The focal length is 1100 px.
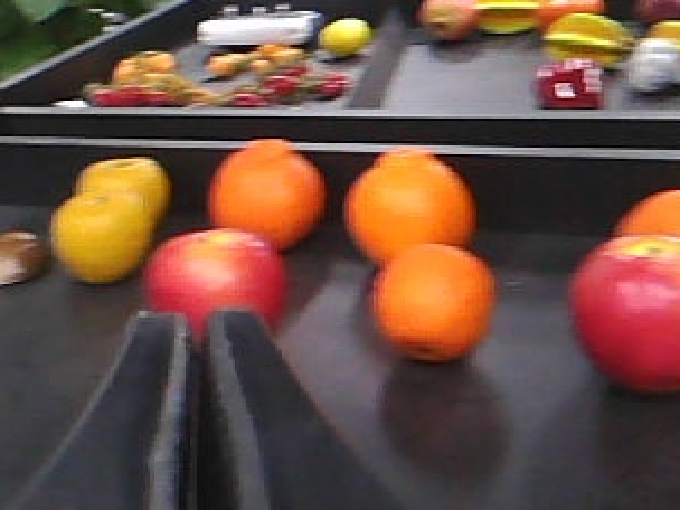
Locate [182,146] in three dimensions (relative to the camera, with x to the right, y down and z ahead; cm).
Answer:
(-14.8, -10.1, 103.4)

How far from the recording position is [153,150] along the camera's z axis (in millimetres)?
1044

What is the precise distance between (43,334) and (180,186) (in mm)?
261

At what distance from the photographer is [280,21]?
5.349ft

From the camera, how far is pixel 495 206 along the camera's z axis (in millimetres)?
966

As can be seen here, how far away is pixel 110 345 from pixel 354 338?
17.6 cm

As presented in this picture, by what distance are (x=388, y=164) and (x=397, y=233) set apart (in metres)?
0.06

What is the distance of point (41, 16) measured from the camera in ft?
7.77

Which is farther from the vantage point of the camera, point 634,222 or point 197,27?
point 197,27

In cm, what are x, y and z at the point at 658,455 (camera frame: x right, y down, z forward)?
(17.1, 10.7, 65.5)

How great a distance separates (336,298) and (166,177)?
0.27m

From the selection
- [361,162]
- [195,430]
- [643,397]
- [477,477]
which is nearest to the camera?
[195,430]

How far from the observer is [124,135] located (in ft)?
3.83

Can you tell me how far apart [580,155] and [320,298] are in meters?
0.25

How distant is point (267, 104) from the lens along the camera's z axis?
128.4 centimetres

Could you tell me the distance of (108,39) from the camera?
5.107ft

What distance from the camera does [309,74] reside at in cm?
149.1

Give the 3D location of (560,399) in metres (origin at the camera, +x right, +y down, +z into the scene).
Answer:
(0.131, 0.086, 0.714)

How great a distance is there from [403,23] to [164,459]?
162.6cm

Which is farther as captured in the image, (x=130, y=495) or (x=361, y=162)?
(x=361, y=162)

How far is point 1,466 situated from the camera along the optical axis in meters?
0.67

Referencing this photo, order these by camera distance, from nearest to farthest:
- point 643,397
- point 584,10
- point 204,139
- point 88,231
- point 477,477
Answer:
point 477,477 < point 643,397 < point 88,231 < point 204,139 < point 584,10

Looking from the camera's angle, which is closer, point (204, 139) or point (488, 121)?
point (488, 121)
